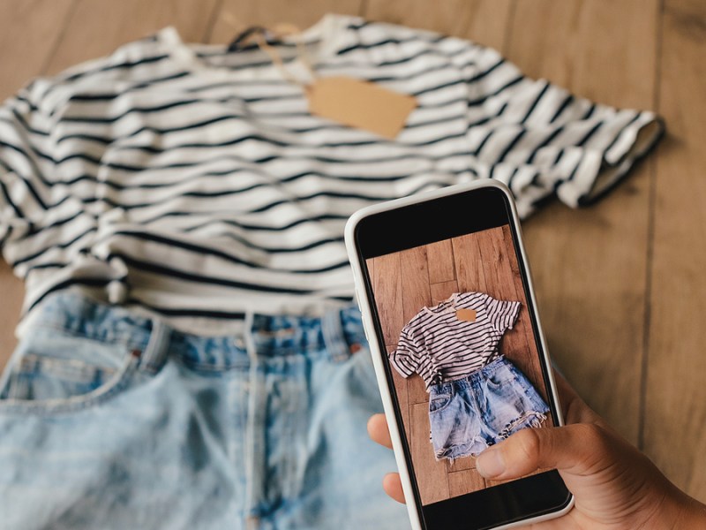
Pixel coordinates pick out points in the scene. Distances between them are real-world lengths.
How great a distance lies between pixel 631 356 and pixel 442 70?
1.19 feet

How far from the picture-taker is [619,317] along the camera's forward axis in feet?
2.00

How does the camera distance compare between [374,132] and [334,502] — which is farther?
[374,132]

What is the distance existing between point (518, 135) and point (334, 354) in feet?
1.02

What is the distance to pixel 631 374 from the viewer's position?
0.58 m

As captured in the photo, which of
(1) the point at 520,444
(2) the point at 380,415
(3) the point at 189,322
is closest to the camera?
(1) the point at 520,444

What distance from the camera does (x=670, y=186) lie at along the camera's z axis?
2.18ft

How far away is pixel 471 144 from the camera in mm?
670

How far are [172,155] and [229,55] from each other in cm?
15

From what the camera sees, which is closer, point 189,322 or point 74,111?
point 189,322

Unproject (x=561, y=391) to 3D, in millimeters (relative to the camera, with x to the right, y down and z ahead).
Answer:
(147, 89, 448)

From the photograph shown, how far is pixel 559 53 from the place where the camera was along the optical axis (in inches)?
29.7

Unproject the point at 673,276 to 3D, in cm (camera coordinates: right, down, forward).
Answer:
(31, 1, 63)

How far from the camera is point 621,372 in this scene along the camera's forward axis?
0.58 metres

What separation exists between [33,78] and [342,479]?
24.3 inches

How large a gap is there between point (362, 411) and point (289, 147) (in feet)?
1.06

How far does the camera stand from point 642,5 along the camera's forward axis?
771mm

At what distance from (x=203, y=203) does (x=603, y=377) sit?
422 mm

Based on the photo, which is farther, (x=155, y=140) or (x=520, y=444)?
(x=155, y=140)

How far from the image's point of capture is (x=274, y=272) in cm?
61

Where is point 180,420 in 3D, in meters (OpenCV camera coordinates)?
(-0.14, 0.12, 0.50)

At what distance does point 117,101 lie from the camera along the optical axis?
0.70m

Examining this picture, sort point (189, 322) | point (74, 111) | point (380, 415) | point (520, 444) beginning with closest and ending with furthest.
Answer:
point (520, 444) → point (380, 415) → point (189, 322) → point (74, 111)
